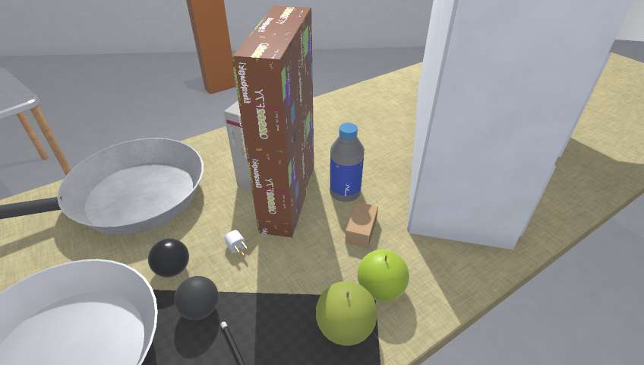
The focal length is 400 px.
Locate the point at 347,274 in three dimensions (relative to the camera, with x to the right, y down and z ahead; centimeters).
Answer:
(3.8, 13.7, 59.9)

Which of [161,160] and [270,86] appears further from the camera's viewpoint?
[161,160]

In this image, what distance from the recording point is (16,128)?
6.972 ft

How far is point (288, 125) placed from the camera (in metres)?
0.529

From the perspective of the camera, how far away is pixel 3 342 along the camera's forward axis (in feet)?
1.683

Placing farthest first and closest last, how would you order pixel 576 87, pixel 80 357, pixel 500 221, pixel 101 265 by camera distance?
1. pixel 500 221
2. pixel 101 265
3. pixel 80 357
4. pixel 576 87

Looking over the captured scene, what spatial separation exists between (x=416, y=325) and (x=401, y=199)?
246mm

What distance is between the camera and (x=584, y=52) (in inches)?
16.85

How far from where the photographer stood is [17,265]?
610 mm

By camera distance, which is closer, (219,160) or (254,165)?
(254,165)

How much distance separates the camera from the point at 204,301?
513mm

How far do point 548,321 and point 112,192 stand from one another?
1309 millimetres

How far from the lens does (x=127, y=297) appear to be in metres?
0.559

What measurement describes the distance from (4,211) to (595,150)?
1097mm

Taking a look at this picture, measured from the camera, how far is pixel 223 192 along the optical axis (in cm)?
73.6

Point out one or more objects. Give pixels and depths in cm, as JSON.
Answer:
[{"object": "box", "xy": [278, 115], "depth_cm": 50.3}, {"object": "ball", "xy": [168, 258], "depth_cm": 56.0}, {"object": "plug", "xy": [235, 242], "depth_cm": 61.5}, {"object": "pan", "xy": [124, 187], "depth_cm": 74.1}]

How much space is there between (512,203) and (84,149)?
203.1cm

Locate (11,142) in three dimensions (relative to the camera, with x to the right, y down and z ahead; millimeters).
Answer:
(-1575, -202, 2024)
